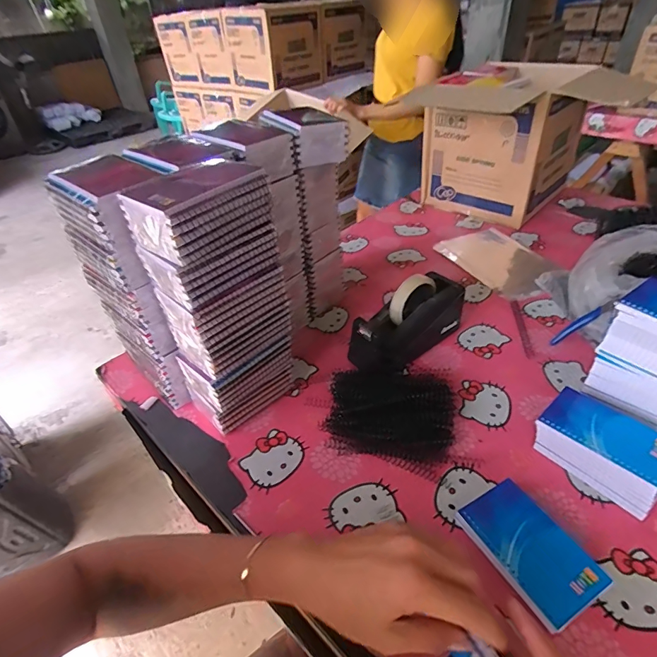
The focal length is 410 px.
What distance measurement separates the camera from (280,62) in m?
1.90

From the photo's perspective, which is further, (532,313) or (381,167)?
(381,167)

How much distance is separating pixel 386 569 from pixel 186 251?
0.33 meters

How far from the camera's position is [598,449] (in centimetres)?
47.5

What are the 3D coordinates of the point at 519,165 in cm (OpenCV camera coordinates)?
(44.7, -38.1, 96.8)

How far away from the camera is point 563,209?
110.6cm

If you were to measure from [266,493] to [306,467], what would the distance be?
60mm

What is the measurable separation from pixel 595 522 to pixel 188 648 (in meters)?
1.20

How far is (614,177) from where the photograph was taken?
2265mm

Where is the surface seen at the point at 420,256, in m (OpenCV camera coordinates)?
(0.214, -0.168, 0.960)

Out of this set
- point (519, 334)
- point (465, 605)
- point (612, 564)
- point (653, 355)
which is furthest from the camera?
point (519, 334)

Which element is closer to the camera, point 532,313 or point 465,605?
point 465,605

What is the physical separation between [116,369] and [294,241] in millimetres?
391

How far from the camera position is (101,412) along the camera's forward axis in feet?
6.16

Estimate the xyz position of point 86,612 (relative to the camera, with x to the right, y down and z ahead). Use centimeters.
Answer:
(-19.9, 23.3, 34.0)

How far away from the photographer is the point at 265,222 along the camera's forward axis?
1.575 feet

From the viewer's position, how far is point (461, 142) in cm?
104.7

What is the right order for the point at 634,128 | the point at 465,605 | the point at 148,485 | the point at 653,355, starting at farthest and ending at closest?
the point at 634,128
the point at 148,485
the point at 653,355
the point at 465,605

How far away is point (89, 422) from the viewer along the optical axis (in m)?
1.85

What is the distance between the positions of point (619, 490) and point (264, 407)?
458mm

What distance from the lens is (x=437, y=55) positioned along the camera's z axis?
148.0 cm

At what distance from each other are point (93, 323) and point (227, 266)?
2.39m

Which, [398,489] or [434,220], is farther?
[434,220]
